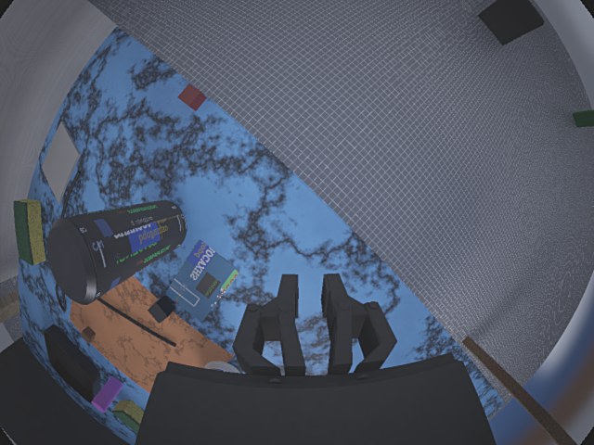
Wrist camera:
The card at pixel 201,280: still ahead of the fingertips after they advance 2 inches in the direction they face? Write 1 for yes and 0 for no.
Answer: 1
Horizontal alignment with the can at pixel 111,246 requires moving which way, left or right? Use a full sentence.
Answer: Relative to my fingers, the can at pixel 111,246 is on my left.
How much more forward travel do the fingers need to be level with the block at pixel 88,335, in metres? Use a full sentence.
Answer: The forward distance from the fingertips along the gripper's axis to the block at pixel 88,335 is 0.011 metres.
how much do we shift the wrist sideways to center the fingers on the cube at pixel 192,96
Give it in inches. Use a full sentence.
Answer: To be in line with the cube at pixel 192,96, the fingertips should slide 4.1 inches to the left.
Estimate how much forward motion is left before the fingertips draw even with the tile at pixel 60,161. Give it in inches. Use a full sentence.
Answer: To be level with the tile at pixel 60,161, the gripper must still advance 4.2 inches.
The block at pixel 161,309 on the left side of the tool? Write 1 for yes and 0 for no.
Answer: 1
